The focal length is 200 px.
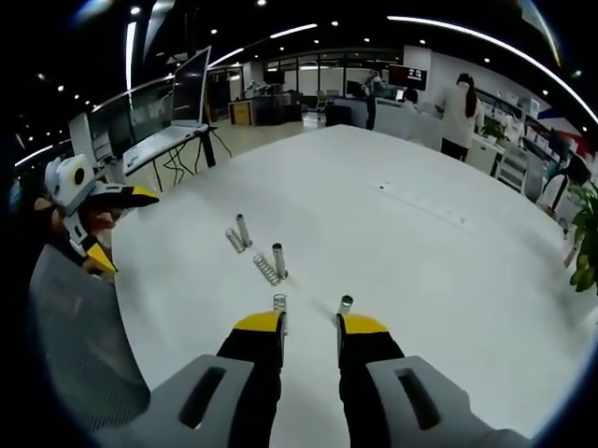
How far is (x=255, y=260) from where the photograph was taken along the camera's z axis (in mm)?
286

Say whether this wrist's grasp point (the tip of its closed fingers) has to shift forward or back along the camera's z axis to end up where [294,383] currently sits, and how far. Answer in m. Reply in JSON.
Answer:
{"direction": "forward", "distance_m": 0.033}

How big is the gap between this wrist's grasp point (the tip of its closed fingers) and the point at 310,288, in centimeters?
12.7

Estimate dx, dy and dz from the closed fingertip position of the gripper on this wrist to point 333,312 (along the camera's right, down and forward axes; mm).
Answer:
(29, 41, 99)

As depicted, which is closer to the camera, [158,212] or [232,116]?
[158,212]

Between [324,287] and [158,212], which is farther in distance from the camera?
[158,212]

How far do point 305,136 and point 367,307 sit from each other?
2.538 ft

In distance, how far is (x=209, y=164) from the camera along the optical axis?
0.701 m

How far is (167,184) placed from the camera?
2.160 metres

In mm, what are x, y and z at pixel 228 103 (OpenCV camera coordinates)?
(-2329, -3750, 4737)

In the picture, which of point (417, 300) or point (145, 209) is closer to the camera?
point (417, 300)

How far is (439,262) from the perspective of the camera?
27.2cm

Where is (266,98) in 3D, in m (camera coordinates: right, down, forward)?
(-1.014, -3.339, 4.231)

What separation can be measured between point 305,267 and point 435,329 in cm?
20.5

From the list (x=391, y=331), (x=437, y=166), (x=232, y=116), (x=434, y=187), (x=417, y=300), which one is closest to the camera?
(x=391, y=331)

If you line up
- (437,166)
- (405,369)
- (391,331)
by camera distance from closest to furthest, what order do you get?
1. (405,369)
2. (391,331)
3. (437,166)

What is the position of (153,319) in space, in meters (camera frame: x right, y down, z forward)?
(-0.218, 0.131, 0.197)

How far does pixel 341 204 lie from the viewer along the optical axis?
0.398 meters

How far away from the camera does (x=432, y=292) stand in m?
0.233

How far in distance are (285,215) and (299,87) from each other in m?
6.464

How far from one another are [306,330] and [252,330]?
0.144m

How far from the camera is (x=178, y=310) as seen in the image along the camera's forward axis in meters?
0.216

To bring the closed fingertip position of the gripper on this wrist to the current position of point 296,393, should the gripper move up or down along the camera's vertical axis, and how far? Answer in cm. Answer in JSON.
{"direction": "down", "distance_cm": 10.7}

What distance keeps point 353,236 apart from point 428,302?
0.163 m

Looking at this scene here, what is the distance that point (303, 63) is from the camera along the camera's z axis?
4546 millimetres

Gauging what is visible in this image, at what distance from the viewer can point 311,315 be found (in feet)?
0.731

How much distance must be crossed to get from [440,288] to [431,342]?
88 mm
